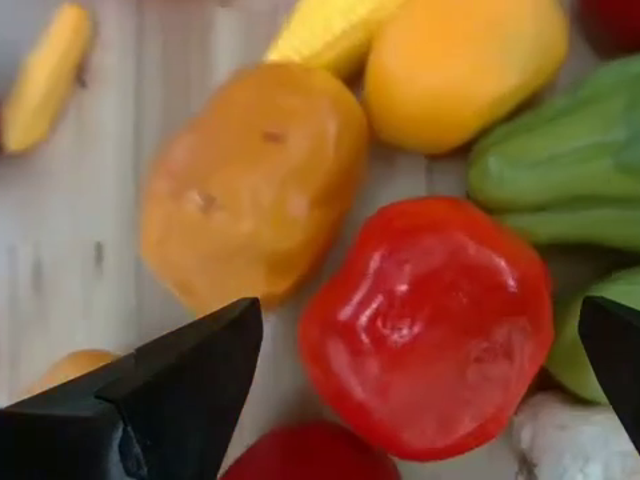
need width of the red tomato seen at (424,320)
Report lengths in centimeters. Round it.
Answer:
About 6 cm, judging by the image.
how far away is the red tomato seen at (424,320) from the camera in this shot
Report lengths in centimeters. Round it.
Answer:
Looks like 12 cm.
